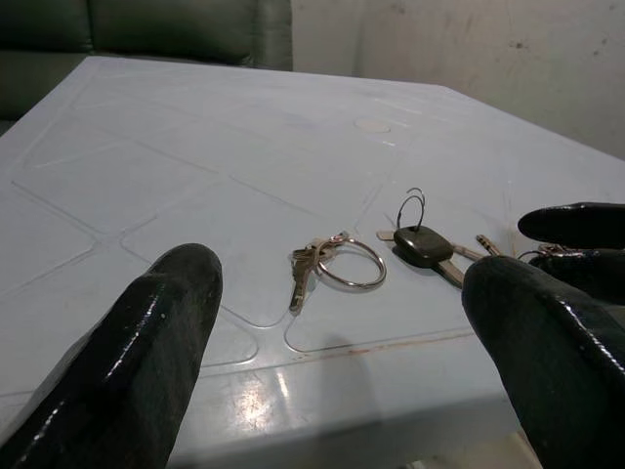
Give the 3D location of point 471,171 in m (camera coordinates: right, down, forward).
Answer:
(0.155, -0.063, 0.401)

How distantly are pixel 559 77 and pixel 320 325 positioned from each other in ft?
3.272

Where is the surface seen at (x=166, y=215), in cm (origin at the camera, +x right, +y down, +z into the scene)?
(-9.3, -1.1, 24.3)

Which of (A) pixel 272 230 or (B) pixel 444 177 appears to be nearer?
(A) pixel 272 230

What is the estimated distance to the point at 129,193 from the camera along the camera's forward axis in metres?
0.261

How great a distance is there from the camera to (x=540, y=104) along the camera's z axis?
950 mm

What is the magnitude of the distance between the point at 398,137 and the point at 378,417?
1.291 ft

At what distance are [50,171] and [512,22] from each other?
44.48 inches

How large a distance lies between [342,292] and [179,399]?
13.0cm

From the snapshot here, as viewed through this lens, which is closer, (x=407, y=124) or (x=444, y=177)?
(x=444, y=177)

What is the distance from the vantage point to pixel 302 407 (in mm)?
140

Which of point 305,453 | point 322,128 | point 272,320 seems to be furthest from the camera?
point 322,128

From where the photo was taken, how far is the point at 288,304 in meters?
0.187

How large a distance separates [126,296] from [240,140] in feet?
1.130

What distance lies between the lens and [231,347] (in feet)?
0.521

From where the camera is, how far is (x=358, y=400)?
0.478ft

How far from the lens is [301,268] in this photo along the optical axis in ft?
0.692

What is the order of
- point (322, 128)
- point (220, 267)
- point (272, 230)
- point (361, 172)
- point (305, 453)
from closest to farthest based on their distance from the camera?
1. point (220, 267)
2. point (305, 453)
3. point (272, 230)
4. point (361, 172)
5. point (322, 128)

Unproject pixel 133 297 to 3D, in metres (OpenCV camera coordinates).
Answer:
(-0.033, 0.011, 0.070)

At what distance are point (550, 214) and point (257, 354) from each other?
0.182m

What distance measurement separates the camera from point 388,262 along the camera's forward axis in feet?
0.757

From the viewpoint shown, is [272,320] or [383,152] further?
[383,152]

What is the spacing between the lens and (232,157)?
0.348 meters
